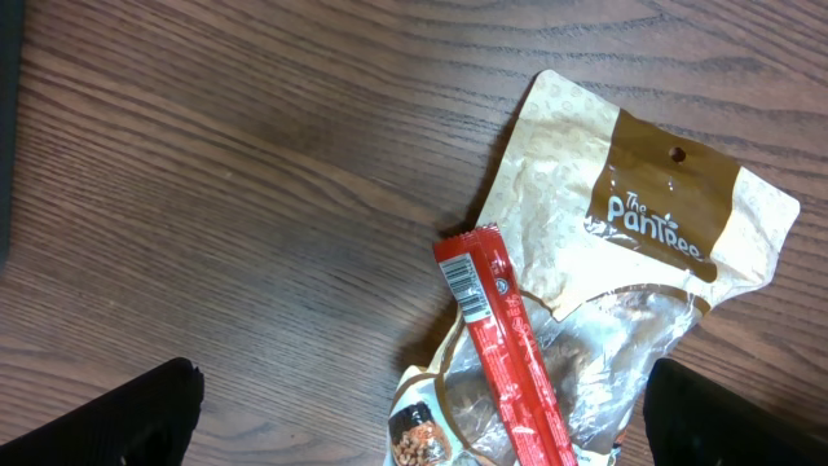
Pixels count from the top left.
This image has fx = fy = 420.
Distance from the jaw tips to the red snack stick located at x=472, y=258 along the approach axis? I need it in centimeters.
=> The red snack stick is 10.5 centimetres ahead.
Left or right of the gripper: the beige snack pouch?
=> Pretty sure it's right.
Should you shift left or right to be lined up with the red snack stick?
=> Right, as far as I can tell.
